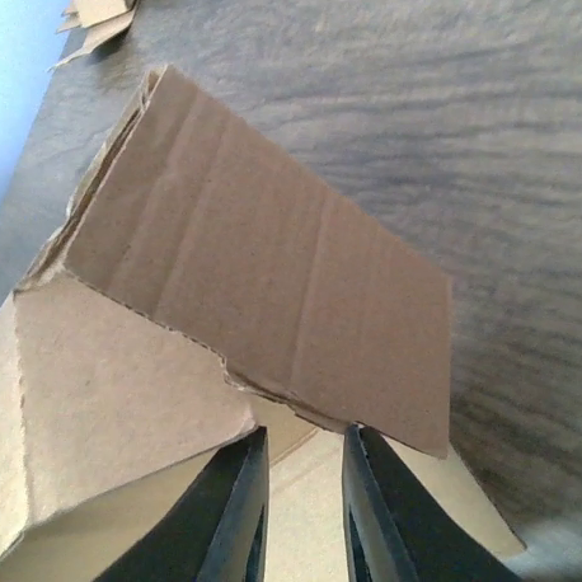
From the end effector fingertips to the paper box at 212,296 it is 4 centimeters.
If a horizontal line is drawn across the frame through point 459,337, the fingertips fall below it.
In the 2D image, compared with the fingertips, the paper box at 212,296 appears higher.
